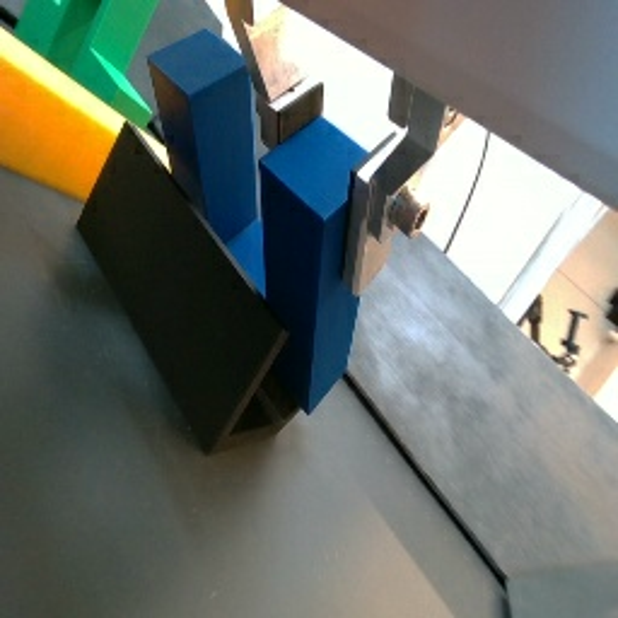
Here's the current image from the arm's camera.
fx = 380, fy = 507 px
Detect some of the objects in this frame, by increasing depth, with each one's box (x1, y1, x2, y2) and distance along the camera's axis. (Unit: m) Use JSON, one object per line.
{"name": "yellow block", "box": [0, 29, 126, 200], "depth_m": 0.187}
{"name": "green plastic block", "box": [17, 0, 159, 126], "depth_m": 0.283}

